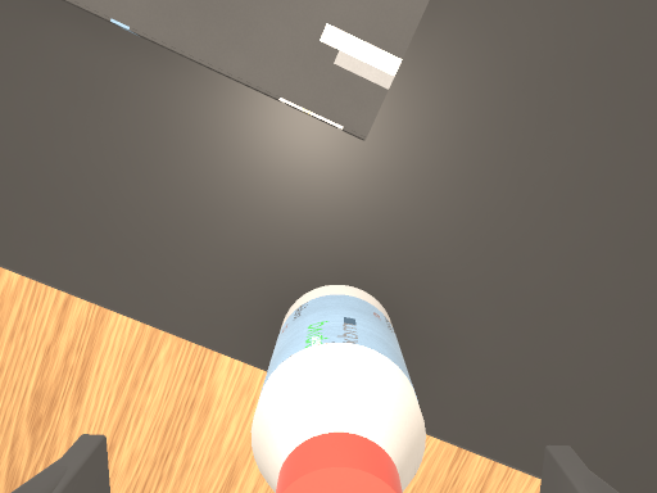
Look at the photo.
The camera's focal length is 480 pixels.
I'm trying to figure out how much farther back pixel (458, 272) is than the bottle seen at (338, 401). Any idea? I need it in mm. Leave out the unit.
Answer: 83
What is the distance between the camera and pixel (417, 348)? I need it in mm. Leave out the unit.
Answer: 211
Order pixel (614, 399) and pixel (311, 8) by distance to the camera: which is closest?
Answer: pixel (311, 8)
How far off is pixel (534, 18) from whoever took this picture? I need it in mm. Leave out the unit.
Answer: 185
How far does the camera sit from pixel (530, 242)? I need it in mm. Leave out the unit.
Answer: 202
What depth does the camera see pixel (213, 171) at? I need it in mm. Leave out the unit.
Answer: 198
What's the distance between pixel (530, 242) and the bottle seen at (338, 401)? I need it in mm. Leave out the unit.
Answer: 122
